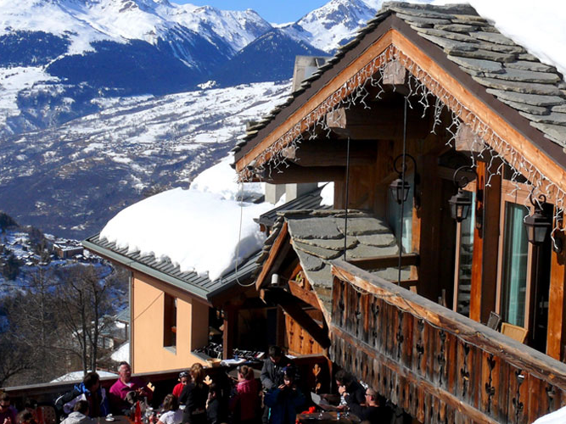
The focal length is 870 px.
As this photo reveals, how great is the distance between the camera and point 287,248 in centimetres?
1046

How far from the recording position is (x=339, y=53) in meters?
8.22

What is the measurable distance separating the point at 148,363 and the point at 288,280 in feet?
30.6

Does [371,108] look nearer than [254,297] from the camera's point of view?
Yes

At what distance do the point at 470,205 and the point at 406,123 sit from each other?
125cm

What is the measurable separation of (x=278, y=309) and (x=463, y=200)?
646 cm

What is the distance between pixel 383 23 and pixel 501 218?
7.04 ft

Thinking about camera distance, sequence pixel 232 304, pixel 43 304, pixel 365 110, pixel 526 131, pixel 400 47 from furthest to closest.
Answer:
1. pixel 43 304
2. pixel 232 304
3. pixel 365 110
4. pixel 400 47
5. pixel 526 131

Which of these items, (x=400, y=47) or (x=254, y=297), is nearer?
(x=400, y=47)

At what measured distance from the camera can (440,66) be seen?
21.7 ft

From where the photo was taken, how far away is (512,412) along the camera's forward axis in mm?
5367

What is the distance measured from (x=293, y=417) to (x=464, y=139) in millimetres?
3867

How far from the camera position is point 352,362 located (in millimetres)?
7691

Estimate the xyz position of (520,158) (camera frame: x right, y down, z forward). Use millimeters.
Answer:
(1579, -358, 5767)

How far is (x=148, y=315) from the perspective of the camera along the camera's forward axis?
19090 millimetres

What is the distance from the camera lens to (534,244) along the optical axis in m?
7.19

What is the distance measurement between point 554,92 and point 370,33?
222 centimetres

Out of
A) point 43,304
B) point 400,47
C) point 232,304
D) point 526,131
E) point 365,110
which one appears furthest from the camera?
point 43,304

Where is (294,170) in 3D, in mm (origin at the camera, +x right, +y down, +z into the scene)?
(150, -519, 10983)

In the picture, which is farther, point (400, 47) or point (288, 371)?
point (288, 371)

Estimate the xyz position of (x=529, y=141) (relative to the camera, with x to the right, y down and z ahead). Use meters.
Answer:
(1.60, -0.46, 5.61)

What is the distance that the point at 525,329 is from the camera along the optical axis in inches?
306

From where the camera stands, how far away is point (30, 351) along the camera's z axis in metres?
40.6
